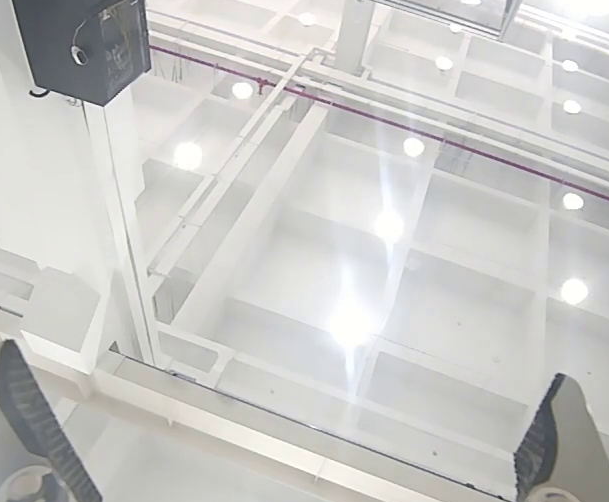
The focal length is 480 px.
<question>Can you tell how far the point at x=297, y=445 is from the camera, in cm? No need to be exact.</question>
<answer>~250cm</answer>
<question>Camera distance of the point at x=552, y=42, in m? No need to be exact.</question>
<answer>~6.65m</answer>
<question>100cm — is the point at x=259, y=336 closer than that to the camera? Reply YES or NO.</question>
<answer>NO</answer>
